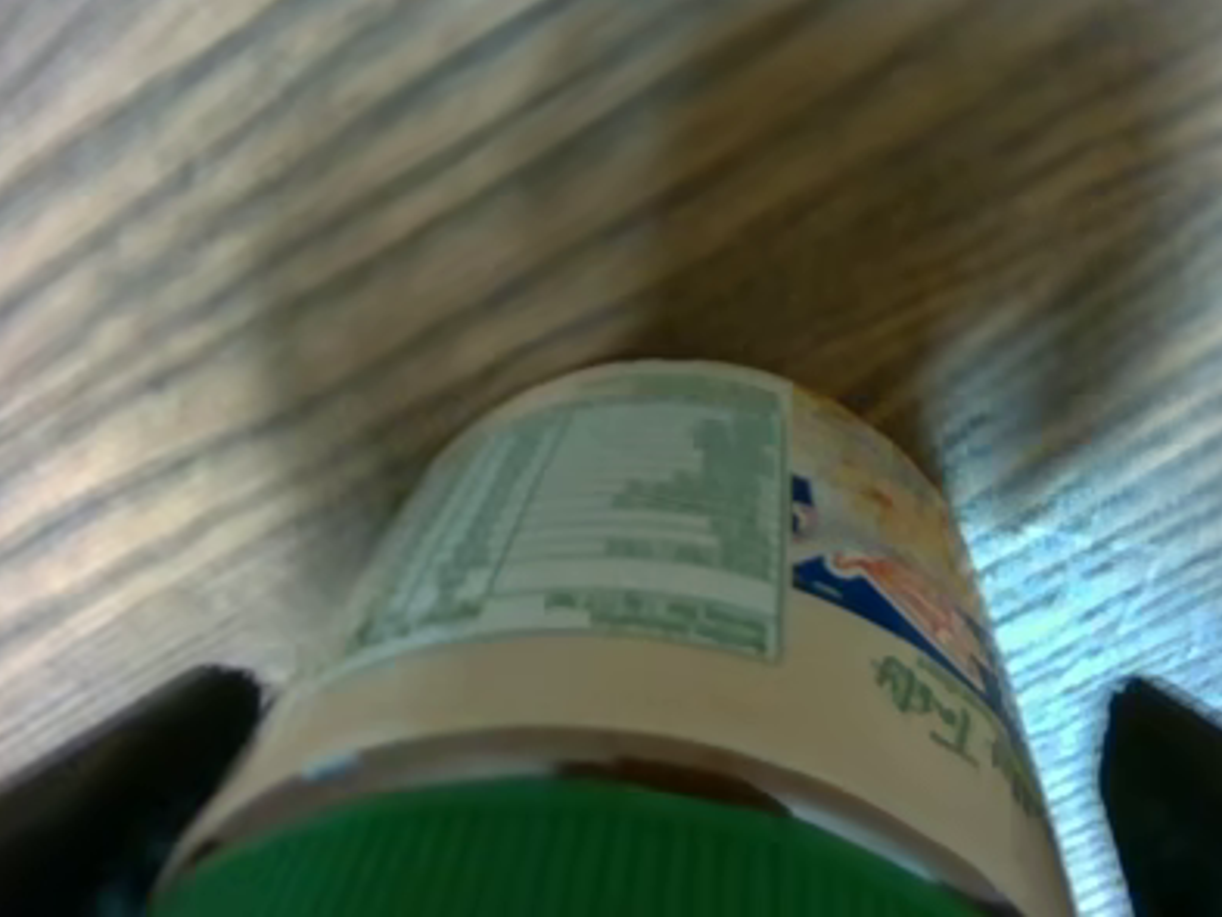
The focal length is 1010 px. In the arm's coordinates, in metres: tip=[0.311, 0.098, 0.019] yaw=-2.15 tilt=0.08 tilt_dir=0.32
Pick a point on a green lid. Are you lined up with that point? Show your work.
Green lid: pixel (530, 843)
Going straight down, the gripper lands at: (698, 563)
Error right in the picture ~ -0.007 m
Error up in the picture ~ 0.023 m, ignoring height (the point only appears below the landing spot because of the viewpoint)
Picture right, in the arm's axes = (cos(yaw), sin(yaw)) = (cos(-2.15), sin(-2.15)) = (-0.547, -0.837)
Picture up, in the arm's axes = (-sin(yaw), cos(yaw)) = (0.837, -0.547)
Move = error right * picture right + error up * picture up = -0.007 * (-0.547, -0.837) + 0.023 * (0.837, -0.547) = (0.023, -0.007) m
Goal = tip + move = (0.311, 0.098) + (0.023, -0.007) = (0.334, 0.091) m
Distance to move = sqrt(0.023**2 + (-0.007)**2) = 0.024 m
Lined up (within 0.02 m)? 0.024 >= 0.02, so no
